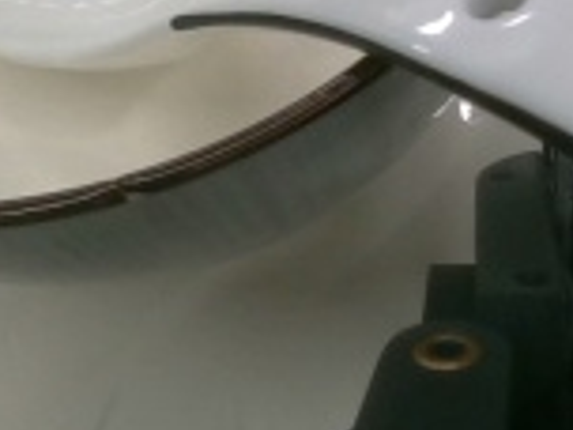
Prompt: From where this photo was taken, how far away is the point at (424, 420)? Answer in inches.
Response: About 2.4 in.

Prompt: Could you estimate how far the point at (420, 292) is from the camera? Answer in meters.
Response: It's roughly 0.135 m from the lens.

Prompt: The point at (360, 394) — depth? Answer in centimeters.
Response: Estimated at 12.9 cm.

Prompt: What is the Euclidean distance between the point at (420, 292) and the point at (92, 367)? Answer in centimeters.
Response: I'd say 5.2 cm.

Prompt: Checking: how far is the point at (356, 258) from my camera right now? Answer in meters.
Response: That's 0.140 m.

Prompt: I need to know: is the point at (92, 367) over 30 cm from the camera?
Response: No.

